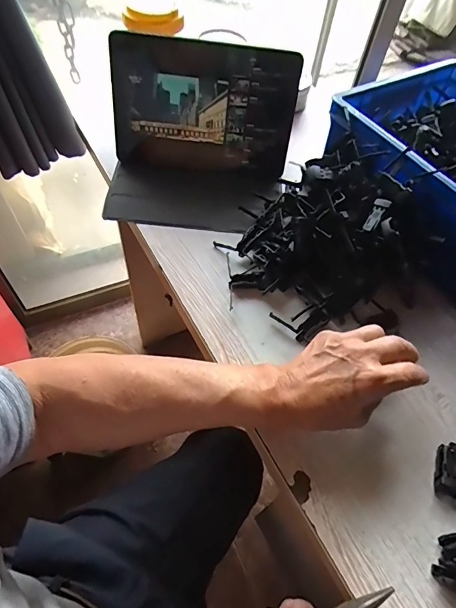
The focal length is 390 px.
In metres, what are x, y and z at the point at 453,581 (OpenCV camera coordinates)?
(0.185, 0.227, 0.320)

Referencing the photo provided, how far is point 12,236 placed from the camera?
1140mm

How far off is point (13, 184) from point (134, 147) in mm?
692

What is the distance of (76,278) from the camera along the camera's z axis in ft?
4.301

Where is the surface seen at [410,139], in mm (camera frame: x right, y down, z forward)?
(250, -225, 535)

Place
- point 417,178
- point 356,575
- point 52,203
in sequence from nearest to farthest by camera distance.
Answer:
point 356,575
point 417,178
point 52,203

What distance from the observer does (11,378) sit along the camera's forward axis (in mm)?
302

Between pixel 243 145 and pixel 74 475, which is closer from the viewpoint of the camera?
pixel 243 145

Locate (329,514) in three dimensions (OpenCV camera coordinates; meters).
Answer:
(0.091, 0.190, 0.353)

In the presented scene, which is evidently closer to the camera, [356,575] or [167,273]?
[356,575]

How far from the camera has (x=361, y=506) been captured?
0.357m

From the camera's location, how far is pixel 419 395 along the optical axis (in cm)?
42.2

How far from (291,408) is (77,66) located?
1025 millimetres

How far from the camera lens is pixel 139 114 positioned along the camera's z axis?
21.90 inches

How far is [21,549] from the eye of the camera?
409mm

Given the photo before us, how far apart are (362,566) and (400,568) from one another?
3.3cm

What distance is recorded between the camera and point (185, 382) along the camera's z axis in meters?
0.354

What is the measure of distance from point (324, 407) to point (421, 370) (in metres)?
0.095

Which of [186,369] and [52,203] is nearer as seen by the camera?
[186,369]

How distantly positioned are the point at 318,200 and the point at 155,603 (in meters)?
0.478

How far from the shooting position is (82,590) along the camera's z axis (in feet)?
1.263

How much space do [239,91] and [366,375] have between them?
1.382 feet

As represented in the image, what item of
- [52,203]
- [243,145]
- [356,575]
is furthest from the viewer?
[52,203]
